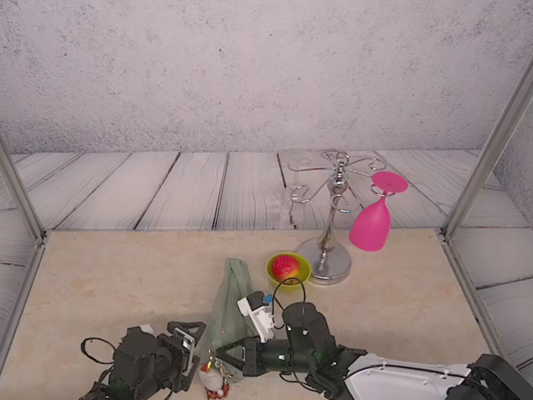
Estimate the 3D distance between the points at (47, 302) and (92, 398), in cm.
50.7
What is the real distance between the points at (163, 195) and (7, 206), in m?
0.402
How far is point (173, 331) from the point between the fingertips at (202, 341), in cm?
10.0
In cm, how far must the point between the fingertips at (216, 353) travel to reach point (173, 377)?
10.1
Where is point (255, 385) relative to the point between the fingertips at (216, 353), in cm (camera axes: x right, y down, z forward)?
8.5, 9.1, 10.9
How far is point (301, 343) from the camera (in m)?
0.701
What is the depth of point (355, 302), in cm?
108.4
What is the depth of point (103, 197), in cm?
119.0
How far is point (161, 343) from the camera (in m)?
0.787
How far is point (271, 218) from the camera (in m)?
1.240
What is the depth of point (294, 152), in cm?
105.0
